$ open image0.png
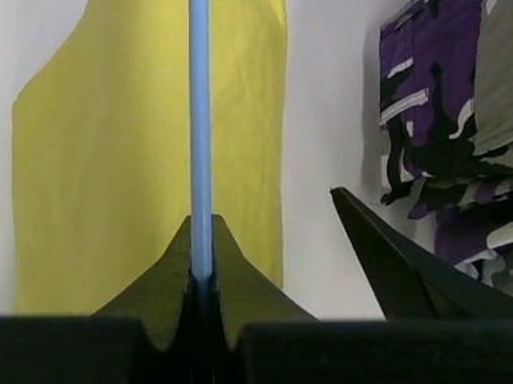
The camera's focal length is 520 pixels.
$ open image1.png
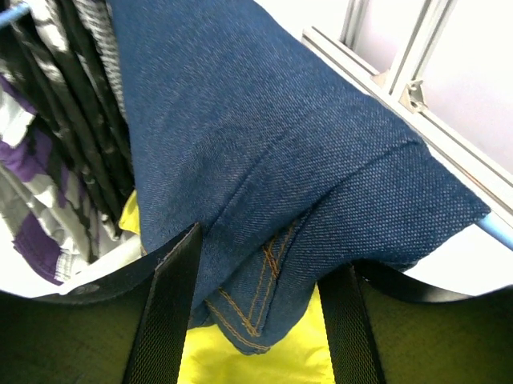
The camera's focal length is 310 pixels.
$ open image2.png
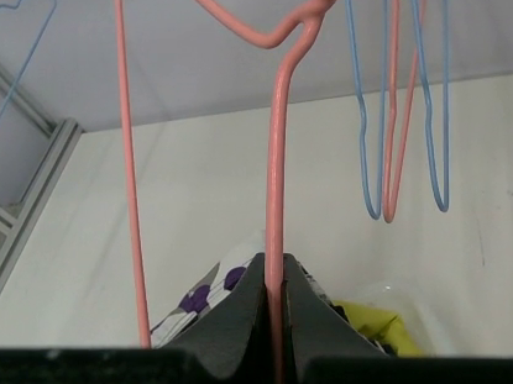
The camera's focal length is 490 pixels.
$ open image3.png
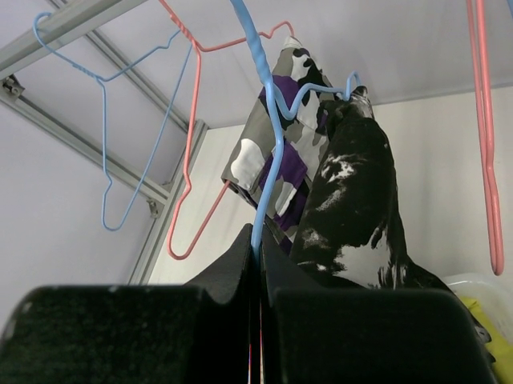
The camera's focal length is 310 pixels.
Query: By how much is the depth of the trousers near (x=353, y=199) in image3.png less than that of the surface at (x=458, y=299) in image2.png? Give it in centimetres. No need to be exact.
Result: 31 cm
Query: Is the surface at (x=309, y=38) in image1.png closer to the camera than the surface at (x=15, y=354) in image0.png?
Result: No
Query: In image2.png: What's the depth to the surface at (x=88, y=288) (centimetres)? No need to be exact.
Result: Around 79 cm
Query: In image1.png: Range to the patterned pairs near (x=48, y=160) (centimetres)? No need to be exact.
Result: Around 26 cm
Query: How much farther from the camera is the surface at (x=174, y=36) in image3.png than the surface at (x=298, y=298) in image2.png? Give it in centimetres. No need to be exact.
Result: 61 cm
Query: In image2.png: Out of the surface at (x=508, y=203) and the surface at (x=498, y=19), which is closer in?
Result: The surface at (x=508, y=203)
